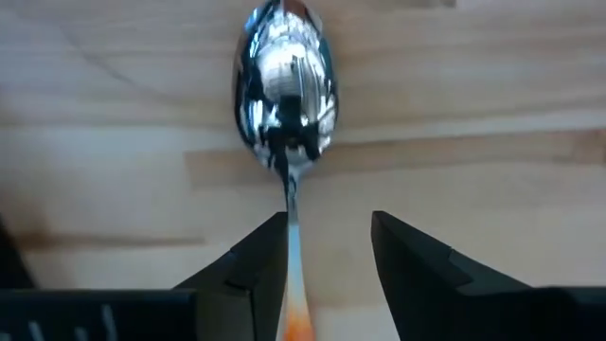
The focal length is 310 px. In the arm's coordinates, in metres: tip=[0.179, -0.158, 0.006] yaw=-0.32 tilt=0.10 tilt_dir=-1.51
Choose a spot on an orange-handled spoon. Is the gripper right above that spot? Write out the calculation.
Orange-handled spoon: at (285, 76)
Going straight down, the gripper lands at: (327, 196)
Gap right in the picture ~ -0.016 m
Gap up in the picture ~ 0.052 m
Picture right, in the arm's axes = (cos(yaw), sin(yaw)) = (cos(-0.32), sin(-0.32)) = (0.949, -0.315)
Picture up, in the arm's axes = (-sin(yaw), cos(yaw)) = (0.315, 0.949)
Move = gap right * picture right + gap up * picture up = -0.016 * (0.949, -0.315) + 0.052 * (0.315, 0.949) = (0.001, 0.054) m
New position = tip + move = (0.179, -0.158) + (0.001, 0.054) = (0.180, -0.104) m
Distance to move = sqrt(0.001**2 + 0.054**2) = 0.054 m
Lined up (within 0.02 m)? 0.054 >= 0.02, so no
